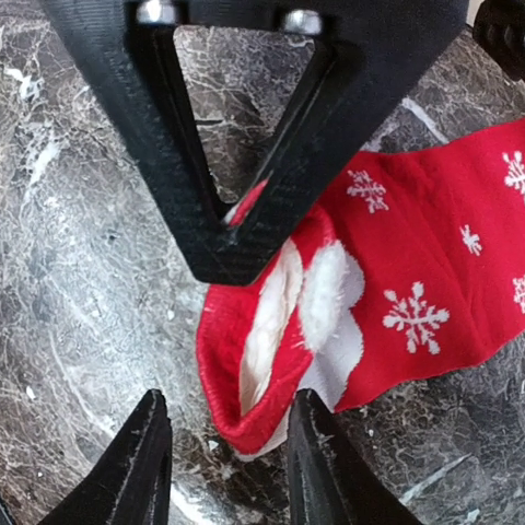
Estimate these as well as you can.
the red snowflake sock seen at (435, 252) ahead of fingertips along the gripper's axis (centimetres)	4.6
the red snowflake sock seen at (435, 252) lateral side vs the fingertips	right
